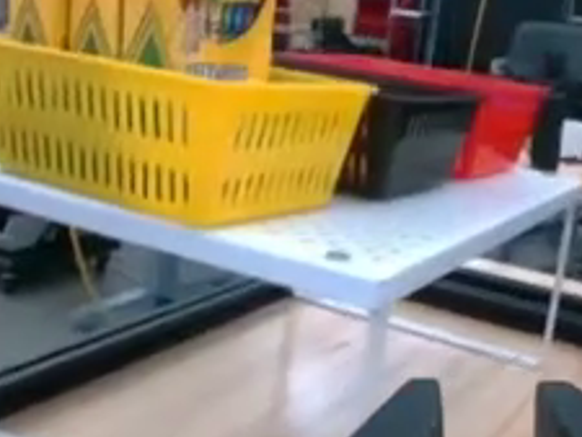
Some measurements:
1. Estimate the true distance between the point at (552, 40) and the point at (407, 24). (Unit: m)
Somewhere around 1.873 m.
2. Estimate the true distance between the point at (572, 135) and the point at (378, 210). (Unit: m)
Somewhere around 1.808 m.
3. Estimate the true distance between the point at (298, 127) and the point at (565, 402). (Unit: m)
Somewhere around 0.271 m.
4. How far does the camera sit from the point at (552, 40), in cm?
About 258.4 cm.
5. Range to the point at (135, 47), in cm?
36.9 cm.
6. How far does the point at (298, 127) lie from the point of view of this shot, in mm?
Maybe 355 mm.
